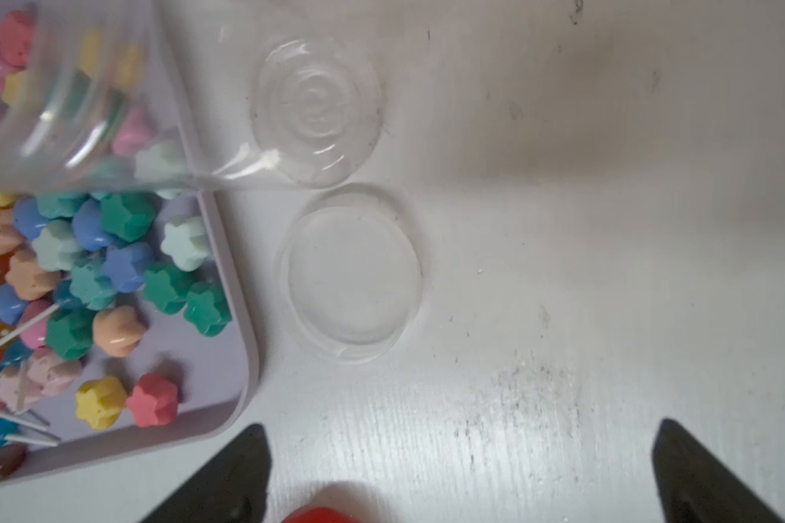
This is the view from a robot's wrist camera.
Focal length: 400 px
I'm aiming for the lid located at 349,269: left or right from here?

Looks like left.

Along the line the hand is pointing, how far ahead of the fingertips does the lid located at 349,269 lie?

9.2 cm.

